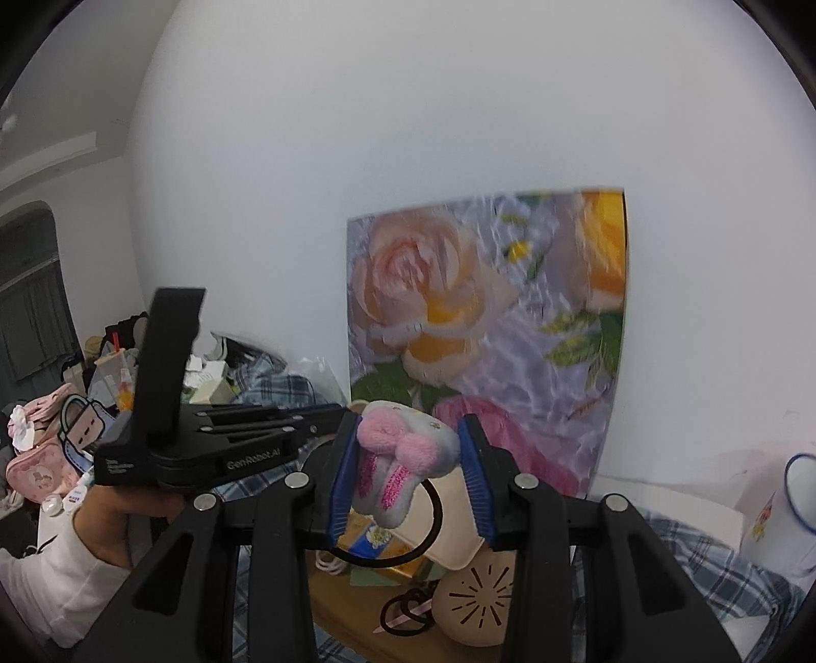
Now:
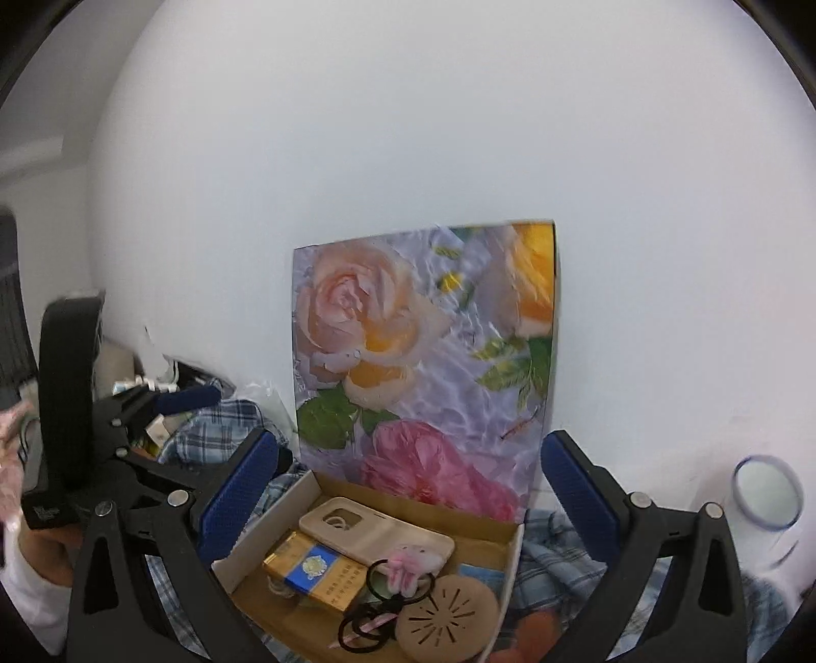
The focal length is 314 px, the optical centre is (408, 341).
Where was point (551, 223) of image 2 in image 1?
[621, 192]
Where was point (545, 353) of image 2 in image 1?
[616, 329]
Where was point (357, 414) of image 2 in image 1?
[416, 389]
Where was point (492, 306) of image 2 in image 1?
[562, 276]
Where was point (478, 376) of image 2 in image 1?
[546, 351]
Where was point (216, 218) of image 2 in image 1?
[264, 194]
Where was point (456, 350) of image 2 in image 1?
[523, 323]
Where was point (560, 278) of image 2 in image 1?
[628, 251]
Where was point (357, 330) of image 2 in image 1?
[417, 301]
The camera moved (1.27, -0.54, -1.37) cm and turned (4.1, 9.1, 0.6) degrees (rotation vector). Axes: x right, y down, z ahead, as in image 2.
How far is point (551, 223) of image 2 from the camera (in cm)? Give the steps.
Match in image 1: (621, 192)
Lens distortion: too large to triangulate
Depth by eye: about 21.4 cm
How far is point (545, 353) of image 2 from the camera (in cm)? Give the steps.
Match in image 1: (616, 329)
Lens distortion: too large to triangulate
Depth by eye: about 22.7 cm
